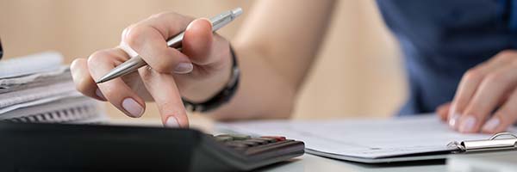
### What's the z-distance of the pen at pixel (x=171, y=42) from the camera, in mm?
It's 850 millimeters away.

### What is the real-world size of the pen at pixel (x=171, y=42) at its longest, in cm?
I make the pen at pixel (x=171, y=42) about 12.0 centimeters.

